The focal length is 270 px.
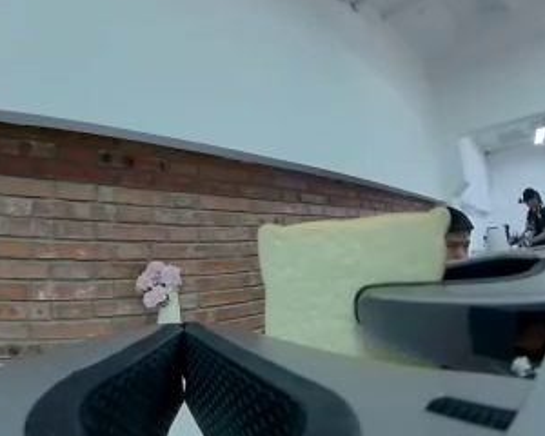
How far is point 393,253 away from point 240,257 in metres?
0.911

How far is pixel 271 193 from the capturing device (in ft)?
3.854

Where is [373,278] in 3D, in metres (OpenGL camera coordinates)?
(0.056, -0.033, -0.155)

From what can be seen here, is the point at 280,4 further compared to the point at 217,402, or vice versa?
the point at 280,4

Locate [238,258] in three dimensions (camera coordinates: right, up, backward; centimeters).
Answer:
(-12.2, -15.5, -103.0)

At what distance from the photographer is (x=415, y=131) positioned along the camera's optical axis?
229.1 centimetres

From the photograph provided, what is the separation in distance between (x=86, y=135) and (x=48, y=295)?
1.586 feet

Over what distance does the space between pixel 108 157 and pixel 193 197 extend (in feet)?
1.046

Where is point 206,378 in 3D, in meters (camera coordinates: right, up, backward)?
(-0.021, -0.060, -0.092)

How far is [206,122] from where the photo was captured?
79.8cm

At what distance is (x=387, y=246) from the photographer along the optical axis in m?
0.154

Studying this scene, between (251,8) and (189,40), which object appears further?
(251,8)

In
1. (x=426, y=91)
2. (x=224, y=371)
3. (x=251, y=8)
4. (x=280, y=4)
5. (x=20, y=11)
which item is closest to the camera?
(x=224, y=371)

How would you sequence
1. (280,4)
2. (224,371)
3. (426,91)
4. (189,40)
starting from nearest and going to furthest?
(224,371), (189,40), (280,4), (426,91)

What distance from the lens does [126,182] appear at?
29.19 inches

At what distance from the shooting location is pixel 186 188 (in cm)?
89.0

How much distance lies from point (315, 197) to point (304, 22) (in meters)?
0.916

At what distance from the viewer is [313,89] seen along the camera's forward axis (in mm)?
1239

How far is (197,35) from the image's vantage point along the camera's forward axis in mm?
792

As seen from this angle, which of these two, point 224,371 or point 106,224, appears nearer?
point 224,371

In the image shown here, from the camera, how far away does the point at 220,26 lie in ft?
2.863

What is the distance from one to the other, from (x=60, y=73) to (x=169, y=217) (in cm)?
53.9

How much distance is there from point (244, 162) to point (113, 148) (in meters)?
0.518
